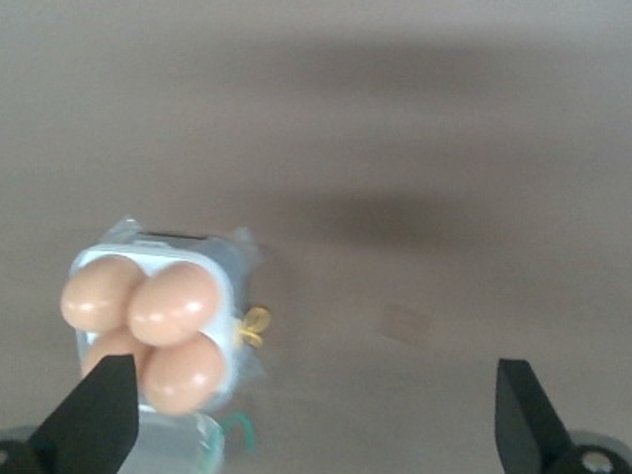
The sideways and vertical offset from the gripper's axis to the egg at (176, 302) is 9.0 centimetres left and 4.3 centimetres down.
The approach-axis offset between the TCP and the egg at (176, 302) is 16.7 centimetres.
